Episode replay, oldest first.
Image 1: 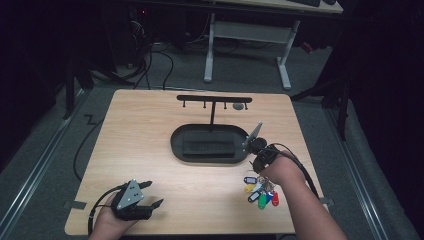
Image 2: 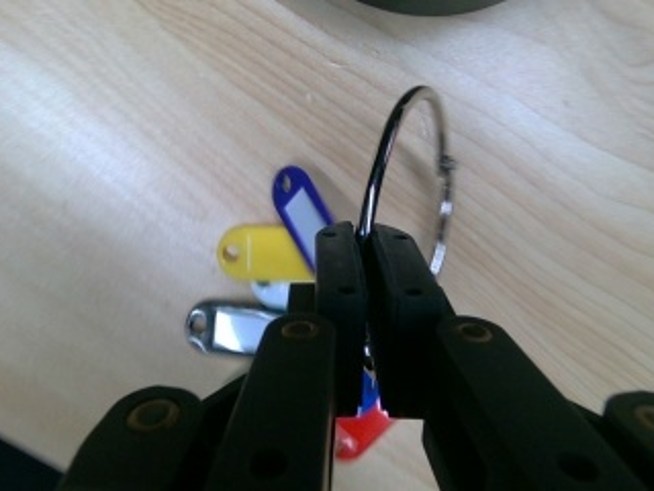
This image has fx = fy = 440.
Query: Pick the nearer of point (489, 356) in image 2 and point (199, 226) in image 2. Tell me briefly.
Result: Closer: point (489, 356) in image 2
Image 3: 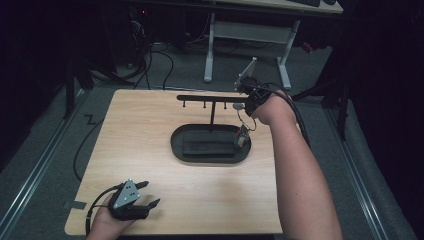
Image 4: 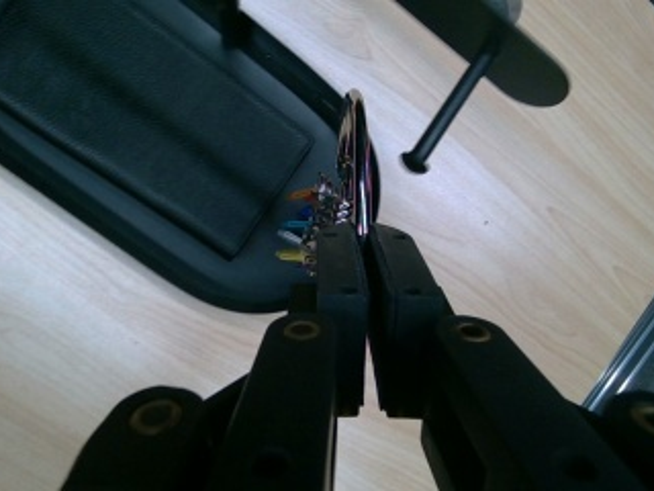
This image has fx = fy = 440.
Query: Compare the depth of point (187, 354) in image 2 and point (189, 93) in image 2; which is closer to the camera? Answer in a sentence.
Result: Point (189, 93) in image 2 is in front.
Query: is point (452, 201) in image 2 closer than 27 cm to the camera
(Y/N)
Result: Y.
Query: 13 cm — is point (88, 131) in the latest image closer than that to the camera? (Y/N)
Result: N.
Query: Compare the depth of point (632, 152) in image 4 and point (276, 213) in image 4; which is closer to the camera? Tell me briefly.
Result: Point (276, 213) in image 4.
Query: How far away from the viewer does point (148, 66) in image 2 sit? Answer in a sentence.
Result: The depth is 16.0 cm.
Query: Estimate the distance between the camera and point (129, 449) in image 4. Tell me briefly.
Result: Roughly 5.1 cm from the viewpoint.
